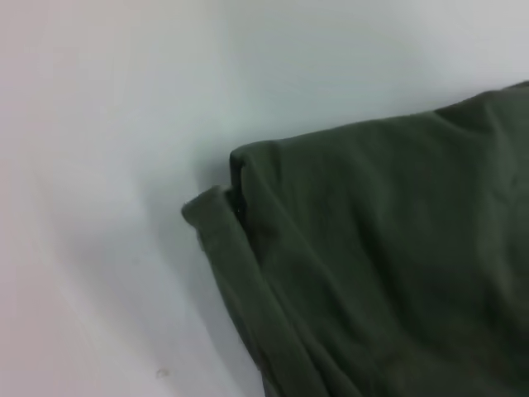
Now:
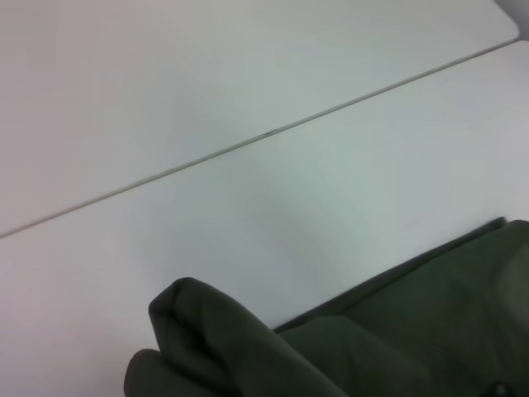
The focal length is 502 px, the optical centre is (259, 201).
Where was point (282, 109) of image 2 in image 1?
out of view
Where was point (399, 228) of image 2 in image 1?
out of view
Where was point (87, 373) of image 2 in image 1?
[270, 82]
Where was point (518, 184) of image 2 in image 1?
out of view
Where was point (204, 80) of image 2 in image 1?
out of view
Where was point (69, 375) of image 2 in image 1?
[249, 79]
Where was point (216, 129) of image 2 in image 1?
out of view
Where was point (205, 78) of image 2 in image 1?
out of view
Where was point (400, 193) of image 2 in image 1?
out of view
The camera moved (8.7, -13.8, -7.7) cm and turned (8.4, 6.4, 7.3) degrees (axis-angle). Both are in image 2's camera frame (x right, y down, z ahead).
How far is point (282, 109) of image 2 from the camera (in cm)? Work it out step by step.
Match in image 1: out of view, so can't triangulate
Estimated depth ~ 51.6 cm
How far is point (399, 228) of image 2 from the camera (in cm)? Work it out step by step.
Match in image 1: out of view, so can't triangulate
Estimated depth ~ 47.9 cm
